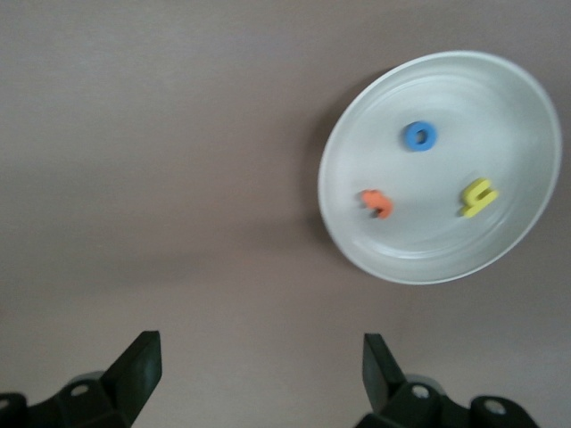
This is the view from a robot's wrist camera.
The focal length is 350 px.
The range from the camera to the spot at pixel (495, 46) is 0.272 meters.
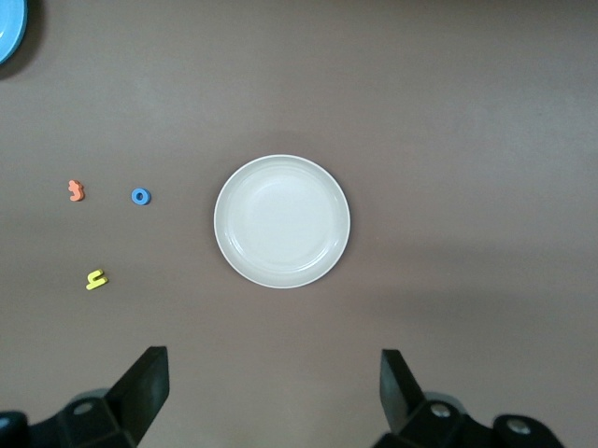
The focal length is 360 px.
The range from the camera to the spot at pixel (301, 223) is 0.547 meters.
